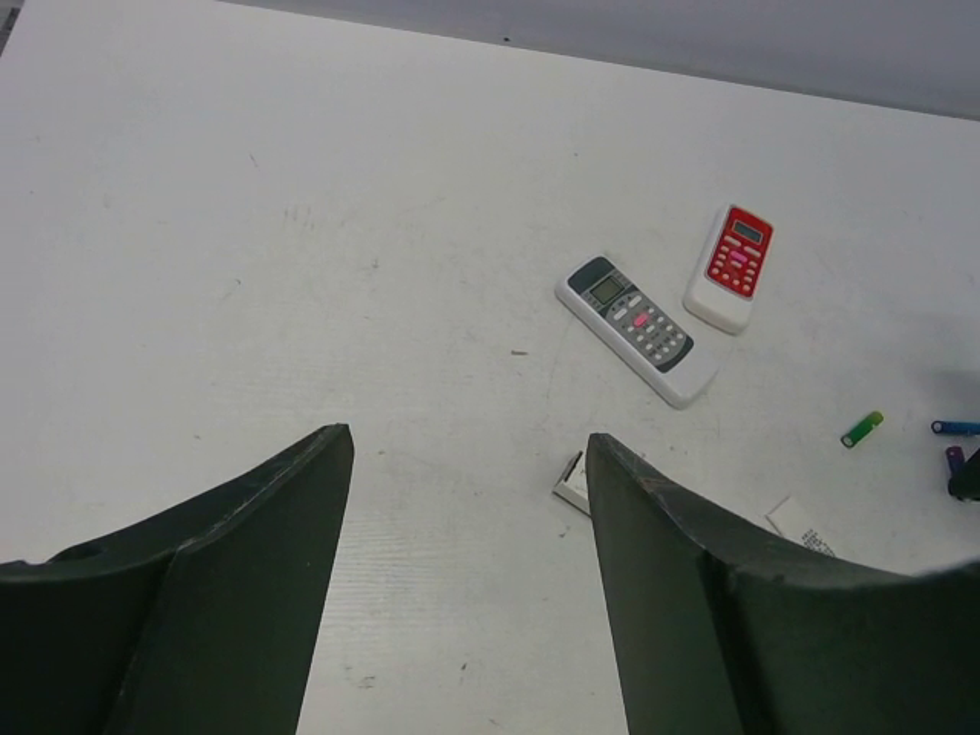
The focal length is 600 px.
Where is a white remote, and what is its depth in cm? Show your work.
Position in the image: (679, 368)
Opposite edges: (575, 270), (702, 390)
Size in the image = √((702 − 575)² + (390 − 270)²) = 175 px
Real size ≈ 12.9 cm
Distance from the camera = focal length × real size / size in the image = 600 × 12.9 / 175 = 44.2 cm
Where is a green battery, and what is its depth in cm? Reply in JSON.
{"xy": [873, 420], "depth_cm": 46.5}
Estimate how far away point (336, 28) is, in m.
0.555
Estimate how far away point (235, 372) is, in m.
0.381
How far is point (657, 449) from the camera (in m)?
0.422
